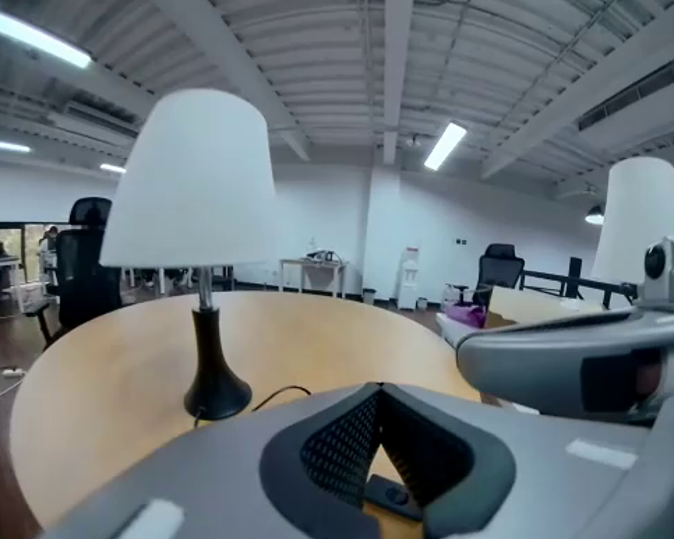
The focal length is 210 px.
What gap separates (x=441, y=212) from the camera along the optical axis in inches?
145.31

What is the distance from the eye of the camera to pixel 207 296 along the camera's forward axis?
239mm

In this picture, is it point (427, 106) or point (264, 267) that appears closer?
point (427, 106)

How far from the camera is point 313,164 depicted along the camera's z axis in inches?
159.34

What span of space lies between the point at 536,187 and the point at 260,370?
5.509m

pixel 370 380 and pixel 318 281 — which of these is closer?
pixel 370 380

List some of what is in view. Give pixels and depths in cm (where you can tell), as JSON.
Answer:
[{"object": "small black cord switch", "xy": [392, 495]}, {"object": "lamp", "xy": [198, 182], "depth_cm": 16.3}]

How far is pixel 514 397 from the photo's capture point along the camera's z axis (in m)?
0.061

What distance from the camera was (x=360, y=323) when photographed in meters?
0.655

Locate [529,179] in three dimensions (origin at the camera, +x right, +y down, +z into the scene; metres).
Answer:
(3.974, -2.018, 3.144)

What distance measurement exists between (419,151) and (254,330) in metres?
4.295

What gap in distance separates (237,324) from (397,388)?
57.8cm

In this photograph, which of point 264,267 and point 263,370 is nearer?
point 263,370

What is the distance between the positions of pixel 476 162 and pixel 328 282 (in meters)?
3.905

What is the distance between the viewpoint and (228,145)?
180 mm

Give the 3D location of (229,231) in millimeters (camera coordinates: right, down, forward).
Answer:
(-94, -34, 179)

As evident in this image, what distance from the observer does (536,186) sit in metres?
3.121

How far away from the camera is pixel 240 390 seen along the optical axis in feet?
0.861
